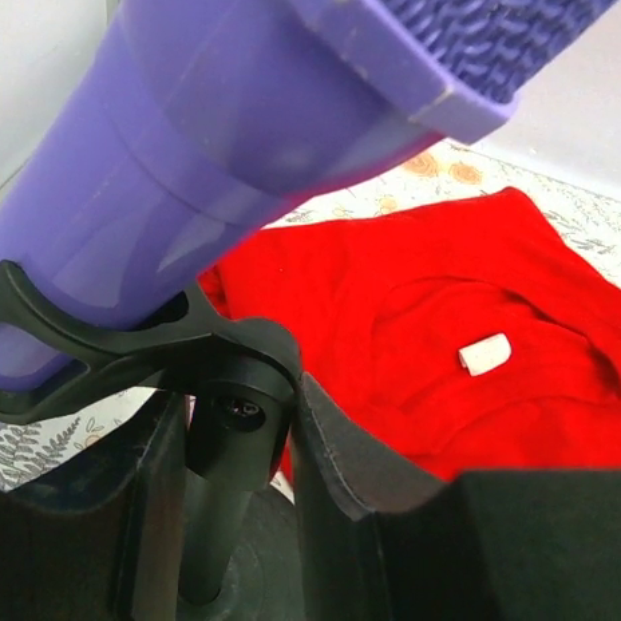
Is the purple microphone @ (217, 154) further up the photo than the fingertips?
Yes.
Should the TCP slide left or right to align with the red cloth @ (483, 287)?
right
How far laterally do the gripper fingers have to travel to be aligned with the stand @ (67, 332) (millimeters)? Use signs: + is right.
-30
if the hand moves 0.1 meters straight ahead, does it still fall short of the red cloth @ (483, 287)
Yes.
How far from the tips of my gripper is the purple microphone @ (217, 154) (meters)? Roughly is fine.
0.08
